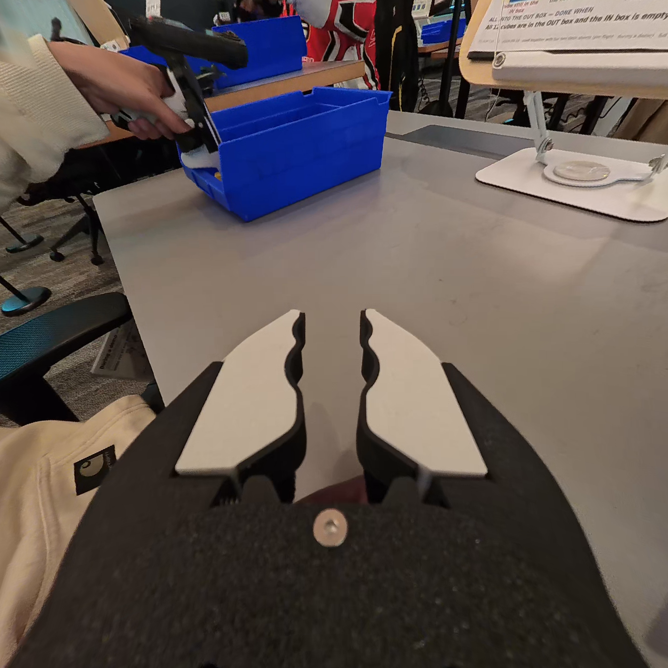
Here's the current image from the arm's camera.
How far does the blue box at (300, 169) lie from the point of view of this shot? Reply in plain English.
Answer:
It's roughly 0.40 m from the lens.
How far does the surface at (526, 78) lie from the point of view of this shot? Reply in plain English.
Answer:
It's roughly 0.30 m from the lens.
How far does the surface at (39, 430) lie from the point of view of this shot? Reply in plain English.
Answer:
It's roughly 0.29 m from the lens.
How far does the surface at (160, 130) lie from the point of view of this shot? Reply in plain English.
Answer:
It's roughly 0.38 m from the lens.
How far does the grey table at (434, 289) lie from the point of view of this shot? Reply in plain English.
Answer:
It's roughly 0.27 m from the lens.
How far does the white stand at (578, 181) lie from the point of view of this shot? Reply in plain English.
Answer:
It's roughly 0.37 m from the lens.
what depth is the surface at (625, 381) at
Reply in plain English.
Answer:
0.19 m, roughly.
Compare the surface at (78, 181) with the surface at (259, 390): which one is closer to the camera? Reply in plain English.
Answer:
Going with the surface at (259, 390).
